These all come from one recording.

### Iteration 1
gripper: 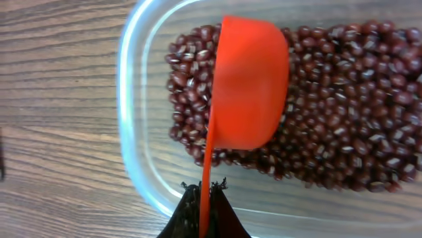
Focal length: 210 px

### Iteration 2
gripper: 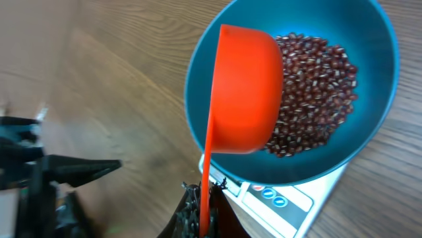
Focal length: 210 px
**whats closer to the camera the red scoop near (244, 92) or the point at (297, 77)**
The red scoop near (244, 92)

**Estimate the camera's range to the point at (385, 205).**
Roughly 19 cm

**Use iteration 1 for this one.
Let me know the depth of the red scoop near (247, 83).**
Roughly 10 cm

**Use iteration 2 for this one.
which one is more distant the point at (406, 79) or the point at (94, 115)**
The point at (94, 115)

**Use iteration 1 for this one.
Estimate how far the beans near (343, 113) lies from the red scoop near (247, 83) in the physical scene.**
Roughly 7 cm

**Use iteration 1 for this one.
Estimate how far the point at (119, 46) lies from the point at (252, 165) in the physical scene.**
Roughly 14 cm

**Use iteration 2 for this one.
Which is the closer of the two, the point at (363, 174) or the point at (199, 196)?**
The point at (199, 196)

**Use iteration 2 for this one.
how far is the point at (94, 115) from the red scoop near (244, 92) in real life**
Roughly 55 cm

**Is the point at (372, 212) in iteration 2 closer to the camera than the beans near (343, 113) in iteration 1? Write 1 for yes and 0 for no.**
0

